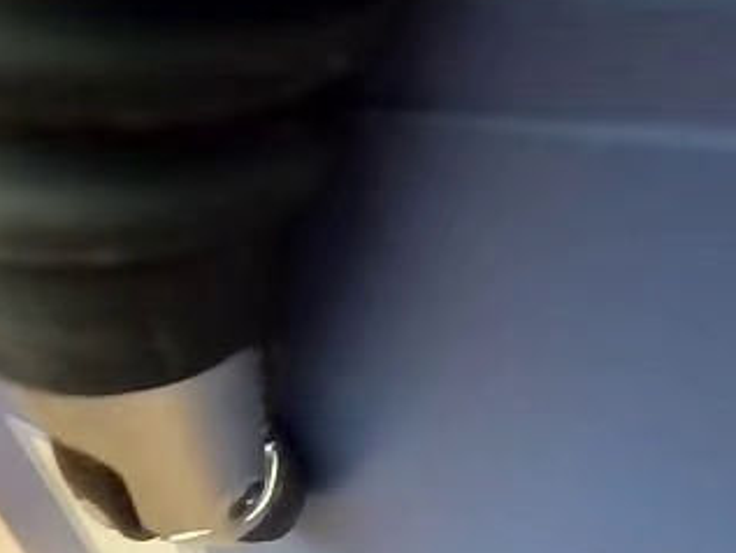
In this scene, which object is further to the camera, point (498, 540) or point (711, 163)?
point (498, 540)

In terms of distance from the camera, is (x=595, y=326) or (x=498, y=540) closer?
(x=595, y=326)

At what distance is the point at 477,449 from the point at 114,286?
1.38 inches

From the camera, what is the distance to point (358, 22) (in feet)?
0.171

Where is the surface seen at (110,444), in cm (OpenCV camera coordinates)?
(-2.3, 1.5, 7.1)

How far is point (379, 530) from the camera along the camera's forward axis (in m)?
0.089

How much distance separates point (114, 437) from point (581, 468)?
0.138ft

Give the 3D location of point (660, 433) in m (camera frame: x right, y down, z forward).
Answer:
(0.023, 0.012, 0.054)

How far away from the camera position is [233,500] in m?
0.080

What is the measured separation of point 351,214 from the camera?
0.233 ft

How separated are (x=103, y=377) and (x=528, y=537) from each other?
0.042 m

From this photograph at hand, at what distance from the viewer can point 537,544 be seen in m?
0.070

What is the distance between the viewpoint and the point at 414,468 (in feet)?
0.256

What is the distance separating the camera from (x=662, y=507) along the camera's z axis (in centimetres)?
5.7

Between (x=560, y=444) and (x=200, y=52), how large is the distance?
0.137ft

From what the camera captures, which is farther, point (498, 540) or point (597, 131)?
point (498, 540)

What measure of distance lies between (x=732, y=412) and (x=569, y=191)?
0.065ft

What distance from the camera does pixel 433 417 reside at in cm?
7.2

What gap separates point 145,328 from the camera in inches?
2.47

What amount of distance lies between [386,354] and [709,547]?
3.4 cm

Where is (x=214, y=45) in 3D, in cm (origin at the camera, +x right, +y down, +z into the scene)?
(-0.9, -1.4, 4.6)
